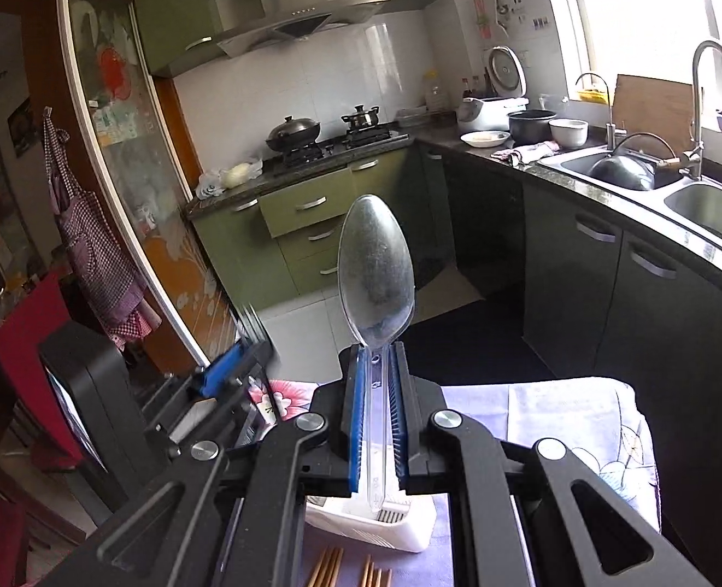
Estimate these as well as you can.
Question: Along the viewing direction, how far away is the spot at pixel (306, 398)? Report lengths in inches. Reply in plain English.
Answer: The range from the camera to the spot at pixel (306, 398) is 20.5 inches.

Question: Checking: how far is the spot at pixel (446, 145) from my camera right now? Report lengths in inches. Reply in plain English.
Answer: From the viewpoint of this photo, the spot at pixel (446, 145) is 53.0 inches away.

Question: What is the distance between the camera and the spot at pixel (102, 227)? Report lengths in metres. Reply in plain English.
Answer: From where the picture was taken, the spot at pixel (102, 227) is about 1.010 metres away.

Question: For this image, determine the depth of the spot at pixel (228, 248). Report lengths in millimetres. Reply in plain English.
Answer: The spot at pixel (228, 248) has a depth from the camera of 1759 millimetres.

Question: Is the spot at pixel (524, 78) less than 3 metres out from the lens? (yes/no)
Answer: Yes

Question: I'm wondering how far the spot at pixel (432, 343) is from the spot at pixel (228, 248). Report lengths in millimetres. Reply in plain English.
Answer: The estimated distance from the spot at pixel (432, 343) to the spot at pixel (228, 248) is 1188 millimetres.

